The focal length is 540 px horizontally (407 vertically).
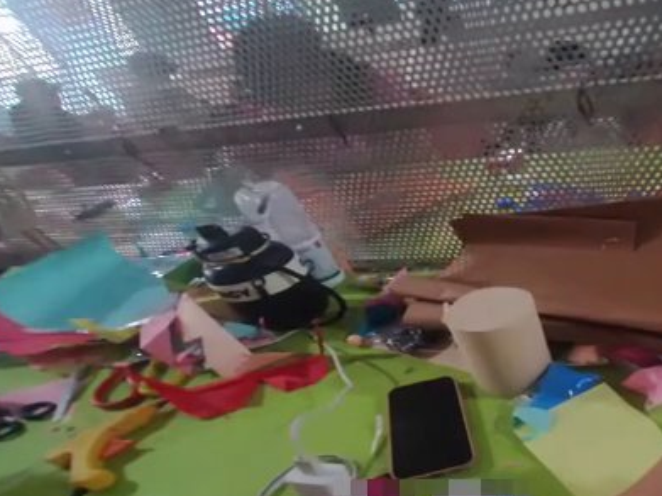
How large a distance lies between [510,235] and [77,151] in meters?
0.637

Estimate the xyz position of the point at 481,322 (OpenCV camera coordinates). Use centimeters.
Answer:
(11.9, 7.8, 44.6)

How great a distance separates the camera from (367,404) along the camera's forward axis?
55.3 cm

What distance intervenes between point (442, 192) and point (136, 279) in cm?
56.6

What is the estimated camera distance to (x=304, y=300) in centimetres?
78.8

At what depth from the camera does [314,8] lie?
388.1 cm

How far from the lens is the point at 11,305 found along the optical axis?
990mm

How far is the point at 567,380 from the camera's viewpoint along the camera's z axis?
1.469 feet

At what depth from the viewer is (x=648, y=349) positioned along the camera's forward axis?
0.430 metres

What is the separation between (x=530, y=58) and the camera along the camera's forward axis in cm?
608.3

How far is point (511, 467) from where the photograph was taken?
394mm

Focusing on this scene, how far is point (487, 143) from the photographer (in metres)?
1.556

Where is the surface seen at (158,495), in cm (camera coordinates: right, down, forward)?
(-15.9, 30.3, 54.1)

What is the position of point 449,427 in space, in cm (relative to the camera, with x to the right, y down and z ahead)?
(9.4, 21.0, 45.9)

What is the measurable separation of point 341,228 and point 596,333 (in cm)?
55.8
